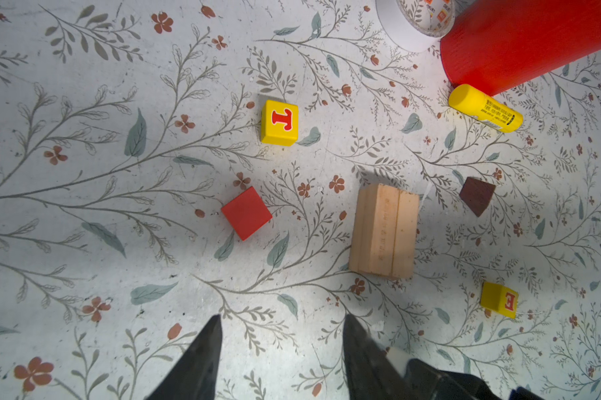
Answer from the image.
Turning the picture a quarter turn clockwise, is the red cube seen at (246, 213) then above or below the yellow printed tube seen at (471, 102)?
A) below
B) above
B
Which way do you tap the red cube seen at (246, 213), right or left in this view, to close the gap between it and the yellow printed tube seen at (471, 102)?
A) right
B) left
A
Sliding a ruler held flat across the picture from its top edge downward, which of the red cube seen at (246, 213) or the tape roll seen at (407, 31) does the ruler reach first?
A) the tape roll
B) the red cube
A
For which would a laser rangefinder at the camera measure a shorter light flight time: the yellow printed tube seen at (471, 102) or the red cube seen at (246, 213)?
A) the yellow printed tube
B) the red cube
B
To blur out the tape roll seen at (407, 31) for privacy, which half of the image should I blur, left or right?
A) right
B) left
A
